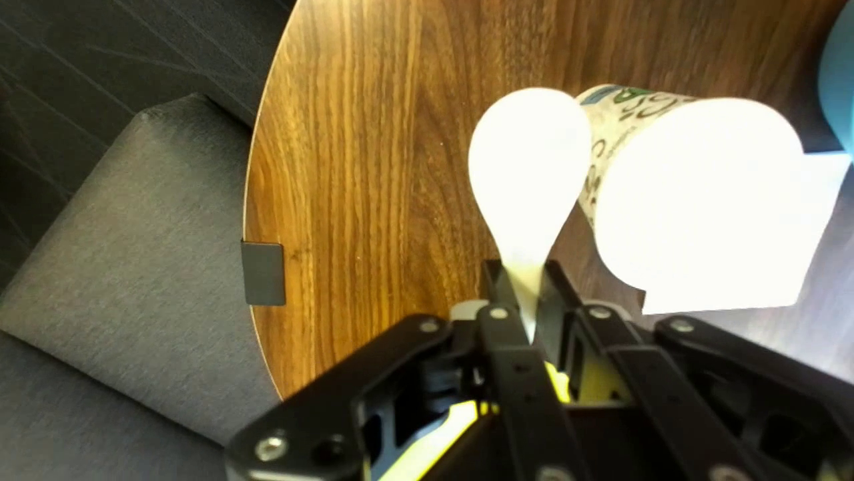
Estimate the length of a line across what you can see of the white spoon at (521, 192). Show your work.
Real size ≈ 3.6 cm
Edge pixels: (468, 170), (569, 213)
Apparent size = √((569 − 468)² + (213 − 170)²) = 110 px
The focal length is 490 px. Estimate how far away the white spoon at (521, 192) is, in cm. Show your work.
Depth = focal length × real size / apparent size = 490 × 3.6 / 110 = 16.0 cm
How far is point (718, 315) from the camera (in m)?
0.382
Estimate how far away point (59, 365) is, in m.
1.130
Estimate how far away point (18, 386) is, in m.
1.064
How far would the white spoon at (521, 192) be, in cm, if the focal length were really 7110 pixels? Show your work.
Depth = focal length × real size / apparent size = 7110 × 3.6 / 110 = 232.7 cm
